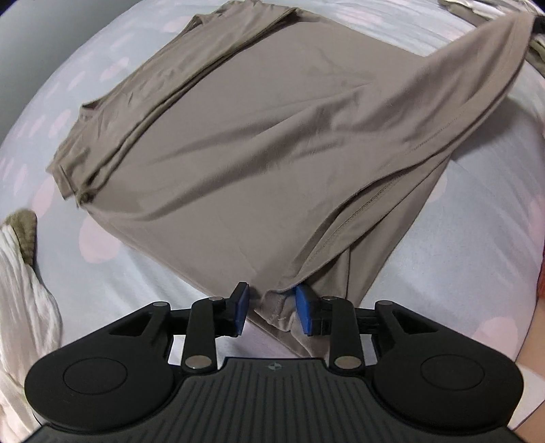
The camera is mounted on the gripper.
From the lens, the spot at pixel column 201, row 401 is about 46 millimetres away.
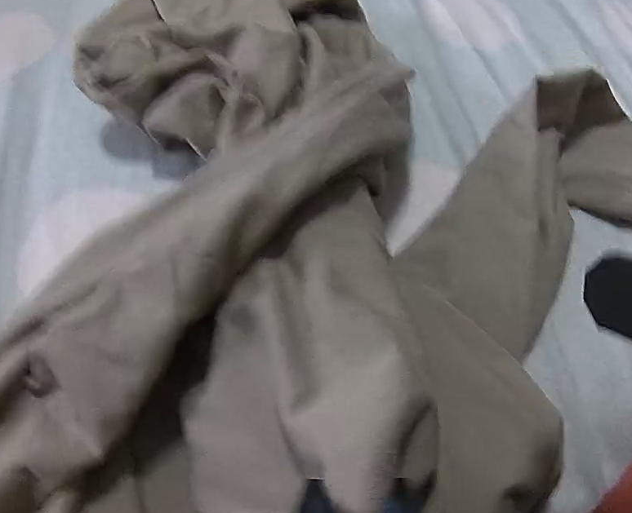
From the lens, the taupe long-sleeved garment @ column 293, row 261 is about 200 millimetres away.
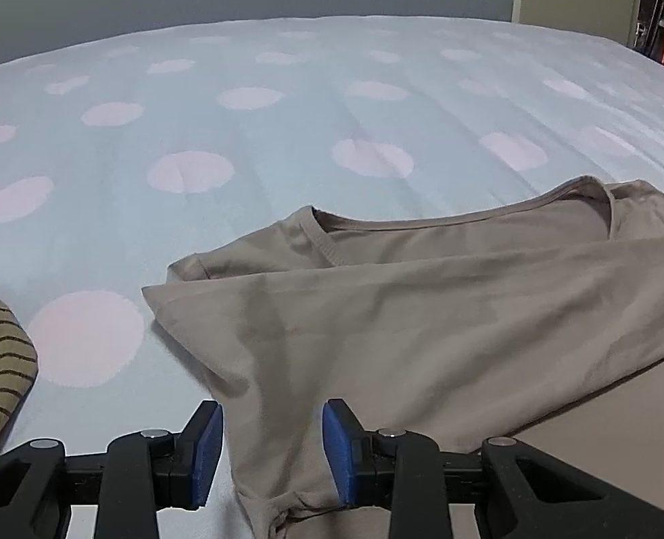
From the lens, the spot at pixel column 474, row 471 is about 95 millimetres away.
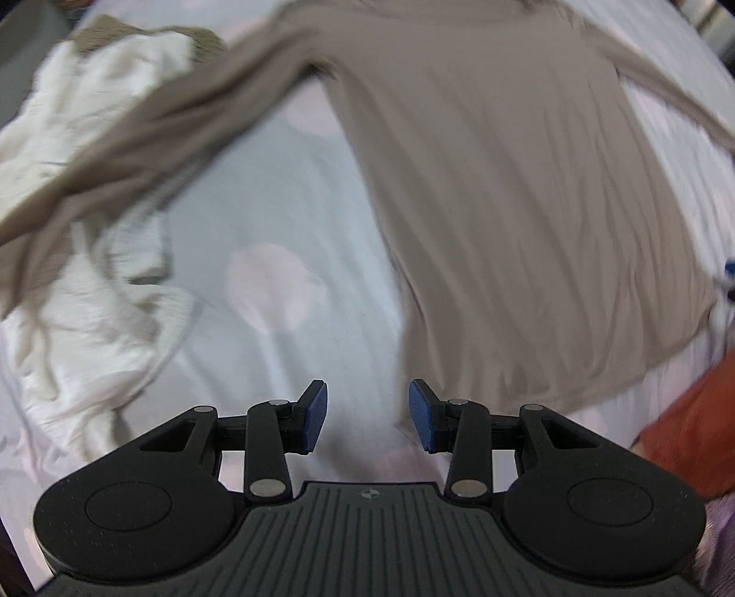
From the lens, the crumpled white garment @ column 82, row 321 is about 189 millimetres away.
